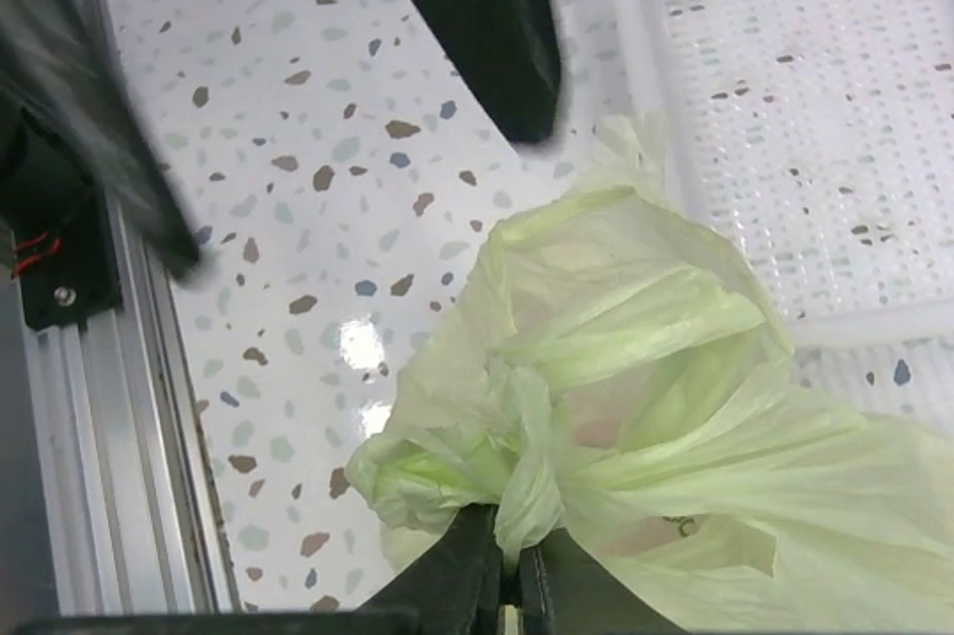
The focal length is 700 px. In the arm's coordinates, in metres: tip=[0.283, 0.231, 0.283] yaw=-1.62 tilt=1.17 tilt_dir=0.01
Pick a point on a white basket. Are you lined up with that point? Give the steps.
White basket: pixel (859, 137)
Spot straight below the gripper: (511, 497)
Error right in the picture ~ 0.188 m
Error up in the picture ~ 0.274 m
Picture right, in the arm's axes = (cos(yaw), sin(yaw)) = (cos(-1.62), sin(-1.62)) = (-0.049, -0.999)
Picture up, in the arm's axes = (-sin(yaw), cos(yaw)) = (0.999, -0.049)
Move = error right * picture right + error up * picture up = 0.188 * (-0.049, -0.999) + 0.274 * (0.999, -0.049) = (0.265, -0.201) m
New position = tip + move = (0.283, 0.231) + (0.265, -0.201) = (0.548, 0.030) m
Distance to move = sqrt(0.265**2 + (-0.201)**2) = 0.333 m
Lined up (within 0.02 m)? 0.333 >= 0.02, so no
